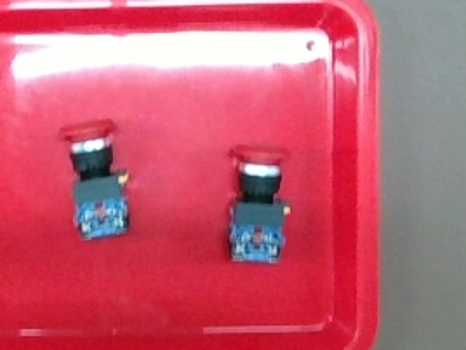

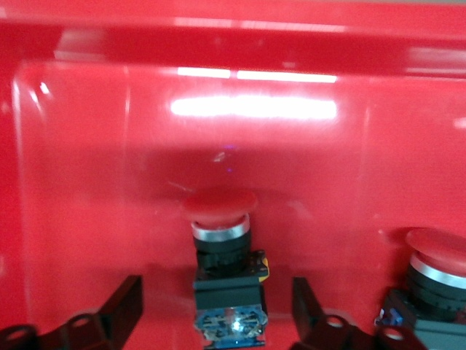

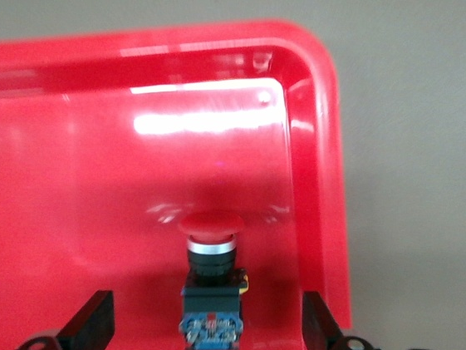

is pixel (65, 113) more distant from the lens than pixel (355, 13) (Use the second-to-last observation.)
yes

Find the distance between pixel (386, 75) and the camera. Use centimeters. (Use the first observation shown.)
49.2cm

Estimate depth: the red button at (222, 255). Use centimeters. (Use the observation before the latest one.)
13.1cm

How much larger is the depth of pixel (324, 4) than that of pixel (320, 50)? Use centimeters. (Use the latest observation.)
2.7cm

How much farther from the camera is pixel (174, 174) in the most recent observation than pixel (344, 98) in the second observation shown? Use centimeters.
5.6cm

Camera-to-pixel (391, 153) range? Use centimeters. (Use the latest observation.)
20.8cm

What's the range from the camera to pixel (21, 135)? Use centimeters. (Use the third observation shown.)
20.1cm

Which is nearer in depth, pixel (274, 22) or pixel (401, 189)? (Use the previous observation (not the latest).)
pixel (274, 22)

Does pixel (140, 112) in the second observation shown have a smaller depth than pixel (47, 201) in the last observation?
yes

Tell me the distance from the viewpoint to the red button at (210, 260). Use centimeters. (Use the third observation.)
18.1cm

